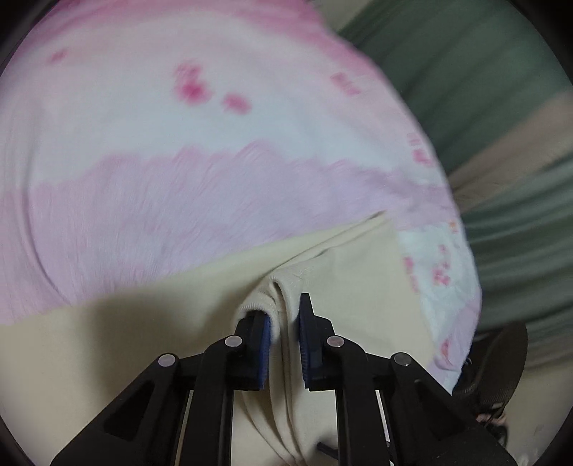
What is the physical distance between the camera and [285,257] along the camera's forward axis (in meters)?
0.195

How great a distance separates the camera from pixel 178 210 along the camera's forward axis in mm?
159

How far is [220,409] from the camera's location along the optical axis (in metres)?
0.049

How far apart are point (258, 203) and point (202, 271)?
0.079m

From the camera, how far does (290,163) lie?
0.746 feet

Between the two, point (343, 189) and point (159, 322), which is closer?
point (159, 322)

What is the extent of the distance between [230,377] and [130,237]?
0.427 ft

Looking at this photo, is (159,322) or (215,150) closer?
(159,322)

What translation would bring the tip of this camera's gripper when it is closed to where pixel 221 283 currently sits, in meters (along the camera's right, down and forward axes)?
(-0.048, -0.004, 0.033)

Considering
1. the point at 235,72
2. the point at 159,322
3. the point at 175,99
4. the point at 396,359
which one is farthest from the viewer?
the point at 235,72

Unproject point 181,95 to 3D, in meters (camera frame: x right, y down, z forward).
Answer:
(-0.105, -0.153, 0.172)

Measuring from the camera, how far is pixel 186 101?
17.4 centimetres

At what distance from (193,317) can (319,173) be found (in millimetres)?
209

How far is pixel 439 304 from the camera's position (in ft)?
1.221

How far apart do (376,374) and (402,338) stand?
250 mm

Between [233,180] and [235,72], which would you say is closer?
[233,180]

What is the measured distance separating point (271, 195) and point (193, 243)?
0.282 feet

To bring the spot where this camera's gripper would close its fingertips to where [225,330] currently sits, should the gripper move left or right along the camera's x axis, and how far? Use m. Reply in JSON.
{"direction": "left", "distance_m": 0.043}

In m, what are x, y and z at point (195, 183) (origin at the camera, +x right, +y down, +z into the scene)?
(-0.073, -0.050, 0.168)

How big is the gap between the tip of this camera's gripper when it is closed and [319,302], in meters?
0.073

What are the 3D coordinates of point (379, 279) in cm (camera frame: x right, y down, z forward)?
(11.8, 4.4, 24.9)

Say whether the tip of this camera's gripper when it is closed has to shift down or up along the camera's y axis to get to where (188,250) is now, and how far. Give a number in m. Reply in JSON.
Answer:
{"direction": "up", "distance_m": 0.029}

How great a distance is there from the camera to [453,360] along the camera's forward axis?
36.0 cm

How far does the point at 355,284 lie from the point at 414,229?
9.67 inches

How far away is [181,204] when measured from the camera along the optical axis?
16.1 centimetres

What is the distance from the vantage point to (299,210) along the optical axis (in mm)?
223

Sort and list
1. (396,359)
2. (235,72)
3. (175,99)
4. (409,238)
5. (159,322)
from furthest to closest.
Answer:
1. (409,238)
2. (235,72)
3. (175,99)
4. (159,322)
5. (396,359)
